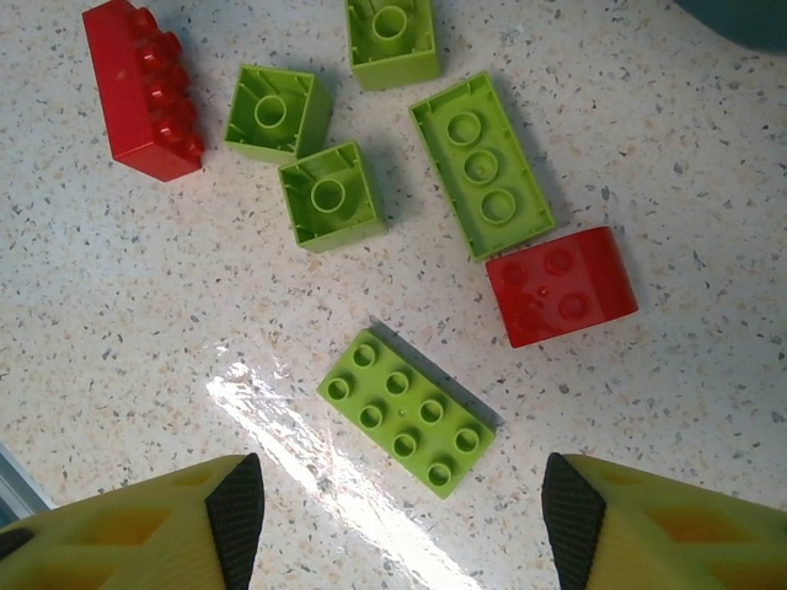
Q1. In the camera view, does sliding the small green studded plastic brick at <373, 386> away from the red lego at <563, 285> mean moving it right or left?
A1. left

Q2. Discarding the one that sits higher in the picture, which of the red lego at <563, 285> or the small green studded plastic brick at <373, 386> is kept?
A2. the small green studded plastic brick

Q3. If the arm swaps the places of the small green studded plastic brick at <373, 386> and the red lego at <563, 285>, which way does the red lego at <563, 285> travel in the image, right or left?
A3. left

